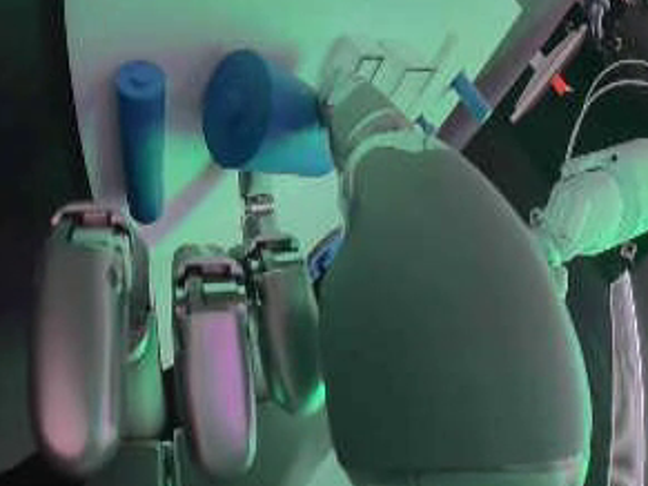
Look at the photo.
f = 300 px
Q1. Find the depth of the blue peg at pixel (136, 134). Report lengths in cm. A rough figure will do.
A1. 7 centimetres

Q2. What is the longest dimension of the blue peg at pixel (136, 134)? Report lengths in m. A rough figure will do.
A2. 0.05 metres

